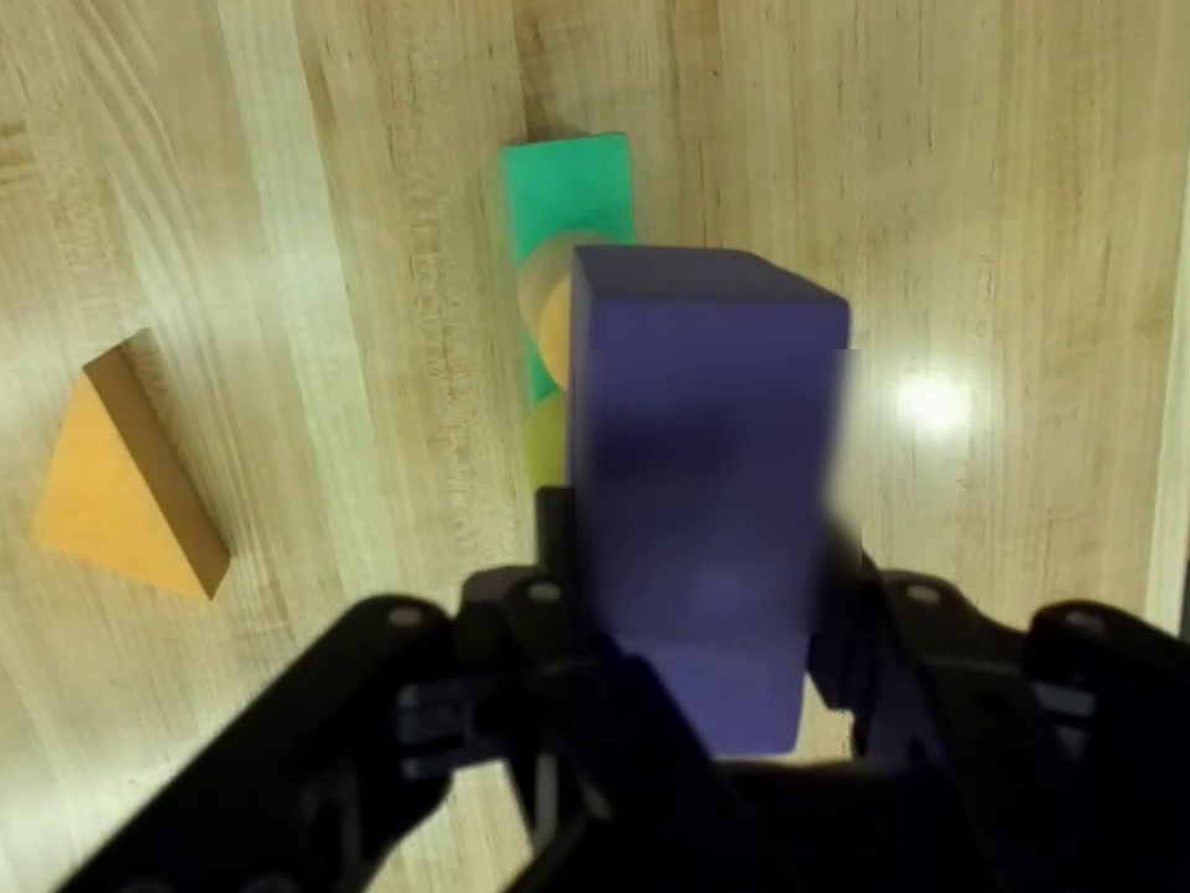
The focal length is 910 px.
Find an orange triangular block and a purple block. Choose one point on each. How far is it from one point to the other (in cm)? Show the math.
Orange triangular block: pixel (121, 515), depth: about 35.2 cm
Purple block: pixel (708, 334), depth: about 13.6 cm
Offset in the image plane: about 18.6 cm
Depth offset = 35.2 - 13.6 = 21.6 cm
Total distance = sqrt(offset in the image plane^2 + depth offset^2) = sqrt(18.6^2 + 21.6^2) = 28.5 cm
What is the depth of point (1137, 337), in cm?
40.0
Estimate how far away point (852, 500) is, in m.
0.415
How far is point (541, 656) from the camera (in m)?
0.106
